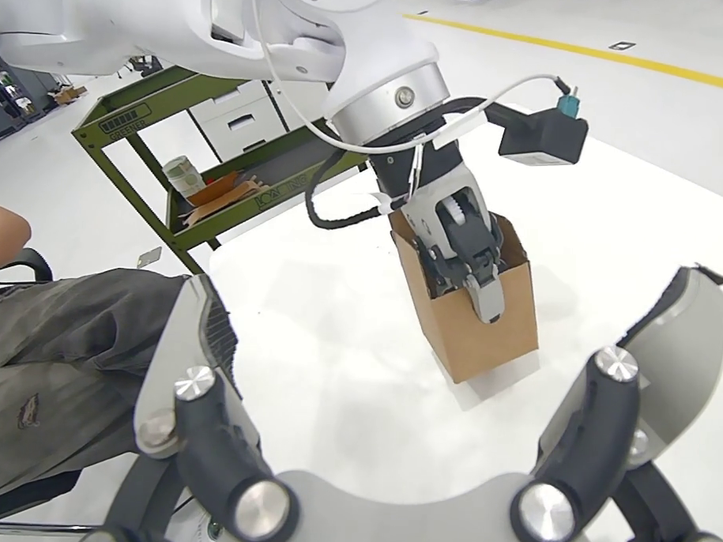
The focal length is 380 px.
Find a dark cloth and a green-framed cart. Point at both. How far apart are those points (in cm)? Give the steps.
Dark cloth: at (39, 381), depth ≈ 53.5 cm
Green-framed cart: at (284, 163), depth ≈ 118.6 cm
Difference in the image plane ≈ 49.5 cm
Depth difference = 118.6 - 53.5 = 65.1 cm
Distance = √(difference in the image plane² + depth difference²) = √(49.5² + 65.1²) = 81.8 cm
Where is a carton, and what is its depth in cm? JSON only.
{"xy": [470, 346], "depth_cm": 29.3}
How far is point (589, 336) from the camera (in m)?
0.34
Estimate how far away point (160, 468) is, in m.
0.07
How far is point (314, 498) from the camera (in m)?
0.06
